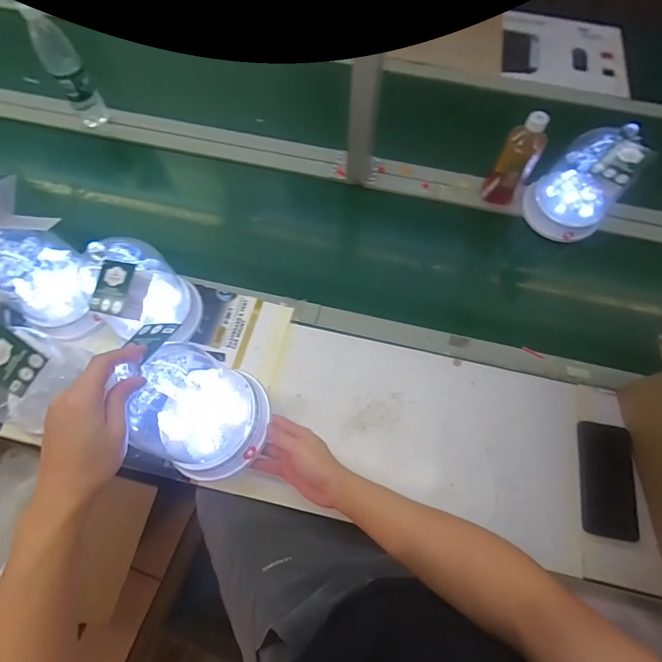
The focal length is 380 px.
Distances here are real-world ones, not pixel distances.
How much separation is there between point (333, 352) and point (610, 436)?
0.466 meters

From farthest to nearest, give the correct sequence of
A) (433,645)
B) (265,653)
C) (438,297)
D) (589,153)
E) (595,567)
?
(438,297) > (589,153) > (595,567) > (265,653) > (433,645)

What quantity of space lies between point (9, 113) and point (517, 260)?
1.308m

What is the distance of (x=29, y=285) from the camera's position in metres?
0.632

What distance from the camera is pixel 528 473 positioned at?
0.606 m

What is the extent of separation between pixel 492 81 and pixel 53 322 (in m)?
1.140

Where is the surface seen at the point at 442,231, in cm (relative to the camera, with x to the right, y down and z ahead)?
(26.1, -23.3, 88.7)

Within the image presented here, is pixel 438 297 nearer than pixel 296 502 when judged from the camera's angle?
No

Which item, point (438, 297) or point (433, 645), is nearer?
point (433, 645)

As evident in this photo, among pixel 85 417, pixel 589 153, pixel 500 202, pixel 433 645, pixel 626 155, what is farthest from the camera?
pixel 500 202

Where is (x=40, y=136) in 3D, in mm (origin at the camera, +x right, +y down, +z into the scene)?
(-789, -526, 1026)

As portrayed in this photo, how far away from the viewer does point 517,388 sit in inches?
25.36

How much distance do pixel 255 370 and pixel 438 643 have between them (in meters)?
0.436

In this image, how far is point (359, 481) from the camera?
442mm

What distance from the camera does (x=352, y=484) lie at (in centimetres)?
44.3

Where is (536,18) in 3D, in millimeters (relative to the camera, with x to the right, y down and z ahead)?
(574, -872, 1056)

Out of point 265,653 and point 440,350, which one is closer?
point 265,653

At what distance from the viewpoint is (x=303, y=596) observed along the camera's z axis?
491mm

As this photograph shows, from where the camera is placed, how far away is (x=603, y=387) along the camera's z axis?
26.01 inches

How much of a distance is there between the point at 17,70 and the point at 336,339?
5.371 feet

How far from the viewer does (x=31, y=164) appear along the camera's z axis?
42.08 inches

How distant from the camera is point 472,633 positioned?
365mm

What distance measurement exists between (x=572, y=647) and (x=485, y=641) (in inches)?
4.03
